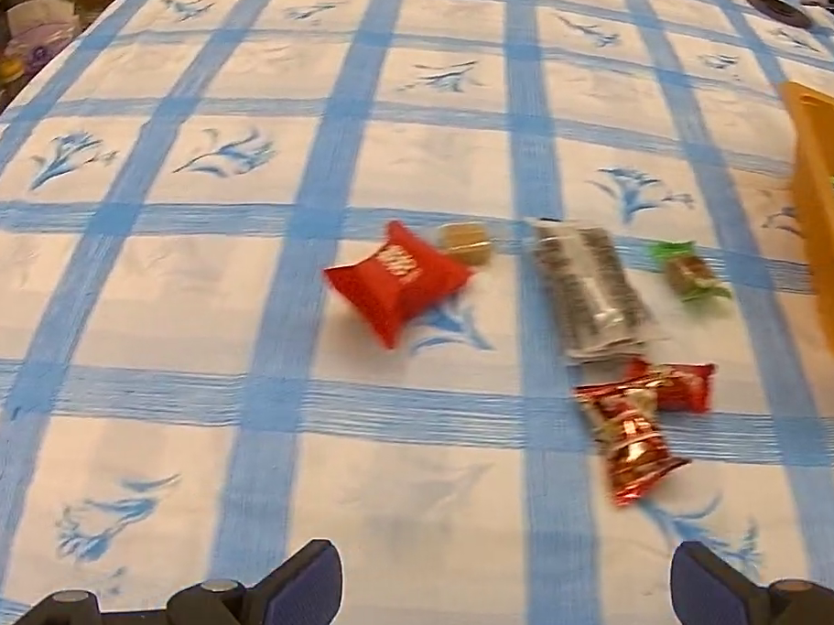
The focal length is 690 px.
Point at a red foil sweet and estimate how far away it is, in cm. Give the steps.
Location: (619, 412)
Opposite edges: (616, 382), (653, 486)
Size in pixels = √((653 − 616)² + (486 − 382)²) = 110 px
Real size ≈ 4.6 cm
Depth = focal length × real size / size in pixels = 690 × 4.6 / 110 = 28.9 cm
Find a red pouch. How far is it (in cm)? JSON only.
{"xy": [390, 287], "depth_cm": 28.6}
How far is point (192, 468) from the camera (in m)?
0.25
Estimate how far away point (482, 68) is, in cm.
46.2
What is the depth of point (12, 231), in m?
0.31
